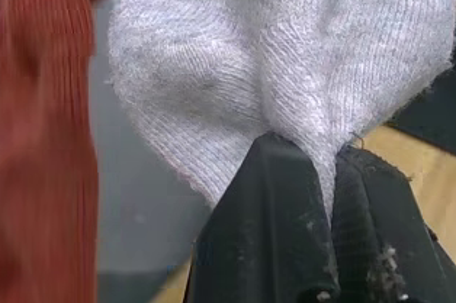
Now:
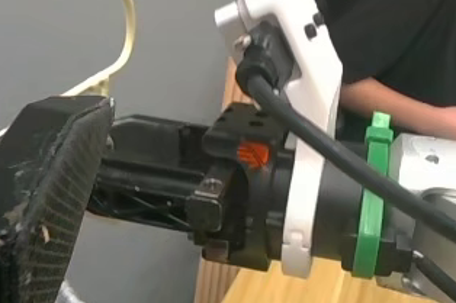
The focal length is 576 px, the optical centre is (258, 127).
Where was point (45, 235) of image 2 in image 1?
on the gripper
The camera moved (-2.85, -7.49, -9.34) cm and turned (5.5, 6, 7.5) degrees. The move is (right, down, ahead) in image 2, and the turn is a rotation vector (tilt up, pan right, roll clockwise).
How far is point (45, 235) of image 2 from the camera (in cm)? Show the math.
In image 1: it moves with the camera, so can't triangulate
Depth by eye ≈ 6.8 cm
